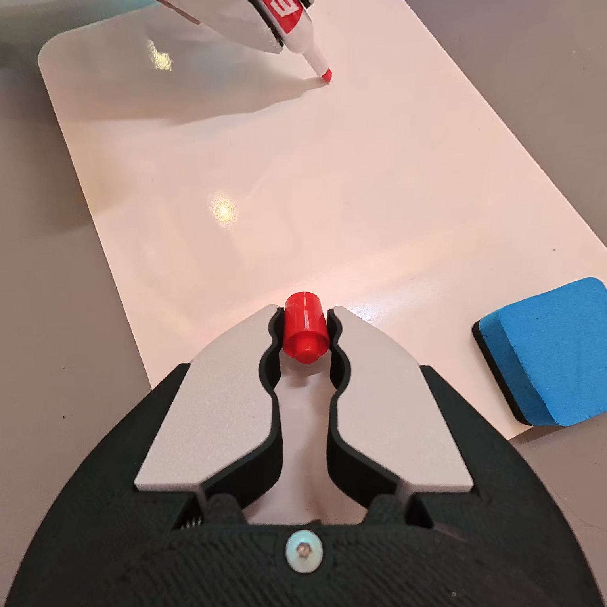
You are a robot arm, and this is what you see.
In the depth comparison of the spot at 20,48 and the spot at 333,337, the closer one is the spot at 333,337.
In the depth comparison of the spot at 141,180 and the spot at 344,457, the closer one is the spot at 344,457.
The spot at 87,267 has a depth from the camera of 16.3cm.
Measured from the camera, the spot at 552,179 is 18.2cm away.
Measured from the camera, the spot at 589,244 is 16.7cm away.
